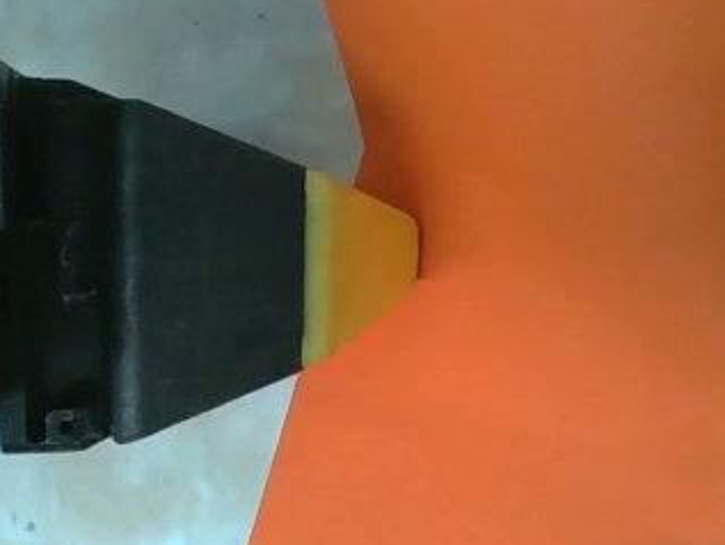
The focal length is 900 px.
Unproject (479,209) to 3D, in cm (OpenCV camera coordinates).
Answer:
(2.2, -1.2, 18.2)

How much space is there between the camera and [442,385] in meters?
0.19

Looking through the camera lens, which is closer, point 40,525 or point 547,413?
point 547,413

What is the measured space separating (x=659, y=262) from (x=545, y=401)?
33 millimetres

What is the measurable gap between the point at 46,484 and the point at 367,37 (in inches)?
6.60

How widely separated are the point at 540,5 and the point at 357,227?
2.18 inches

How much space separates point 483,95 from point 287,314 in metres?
0.06

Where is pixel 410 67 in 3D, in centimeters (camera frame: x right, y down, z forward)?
(0.9, -4.2, 19.1)

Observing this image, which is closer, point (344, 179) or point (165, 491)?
point (344, 179)

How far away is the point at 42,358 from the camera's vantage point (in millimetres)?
135

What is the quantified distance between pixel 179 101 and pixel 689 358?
5.45 inches

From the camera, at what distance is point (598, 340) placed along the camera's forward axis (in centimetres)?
16.8

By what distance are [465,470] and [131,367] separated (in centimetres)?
7.5

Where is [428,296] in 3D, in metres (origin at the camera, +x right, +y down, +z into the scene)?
(0.013, 0.005, 0.189)

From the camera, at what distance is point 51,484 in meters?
0.27

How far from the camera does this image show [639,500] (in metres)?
0.16

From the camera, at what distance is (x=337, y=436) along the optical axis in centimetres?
20.2

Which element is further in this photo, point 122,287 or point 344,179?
point 344,179

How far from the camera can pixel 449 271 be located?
186mm

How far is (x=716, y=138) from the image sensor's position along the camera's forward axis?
6.17 inches

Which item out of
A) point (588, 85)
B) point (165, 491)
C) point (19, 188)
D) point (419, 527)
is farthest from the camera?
point (165, 491)

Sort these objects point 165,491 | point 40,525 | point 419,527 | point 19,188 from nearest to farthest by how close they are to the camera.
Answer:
1. point 19,188
2. point 419,527
3. point 165,491
4. point 40,525

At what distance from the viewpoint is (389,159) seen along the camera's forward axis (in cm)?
19.4
